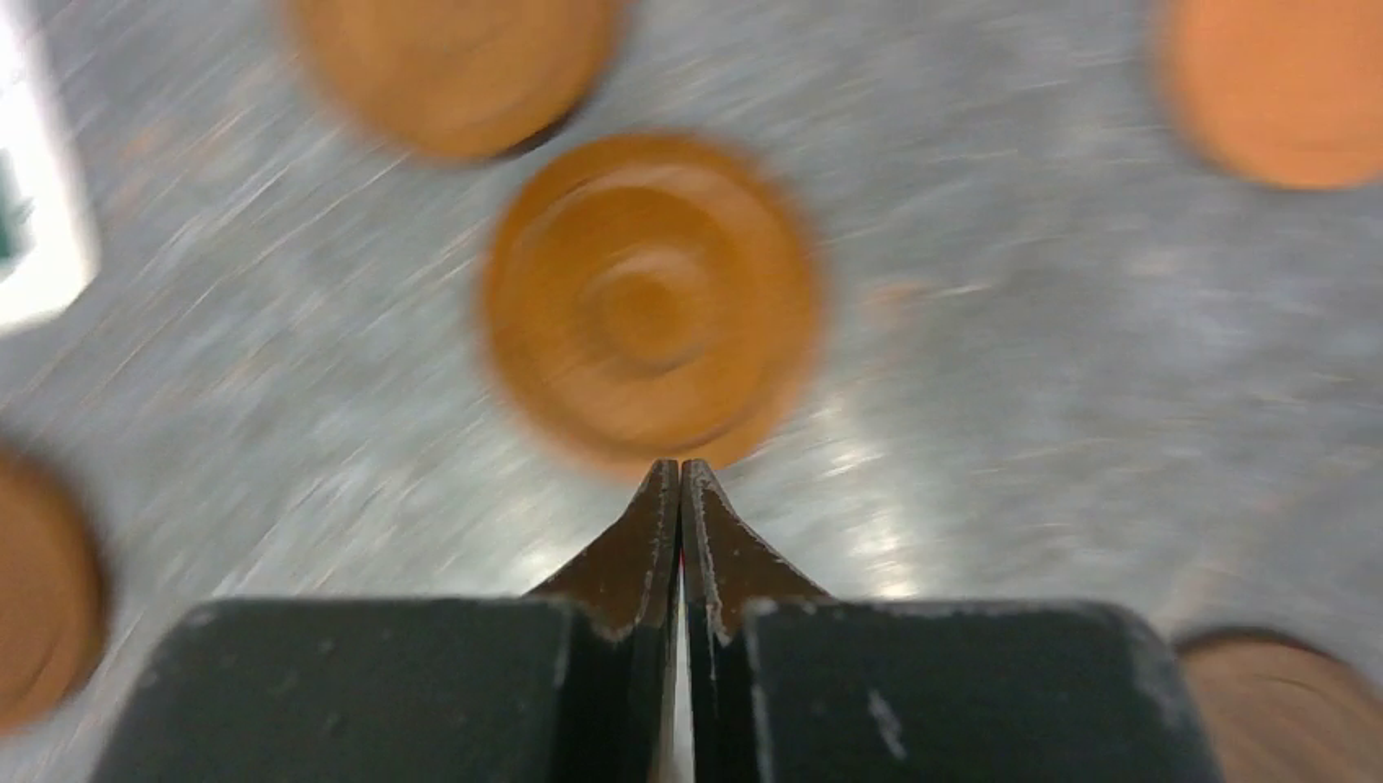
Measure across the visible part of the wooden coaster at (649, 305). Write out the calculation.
Real span ~ 10.5 cm
Edge pixels: (485, 321), (817, 284)
Span in pixels = sqrt((817 - 485)**2 + (321 - 284)**2) = 334 px
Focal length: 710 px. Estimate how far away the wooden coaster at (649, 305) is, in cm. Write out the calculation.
Depth = focal length * real span / span in pixels = 710 * 10.5 / 334 = 22.3 cm
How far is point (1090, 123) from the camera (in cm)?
21.5
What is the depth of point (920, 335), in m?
0.223
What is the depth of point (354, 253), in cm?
23.5
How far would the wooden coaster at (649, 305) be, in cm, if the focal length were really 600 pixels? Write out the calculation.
Depth = focal length * real span / span in pixels = 600 * 10.5 / 334 = 18.9 cm
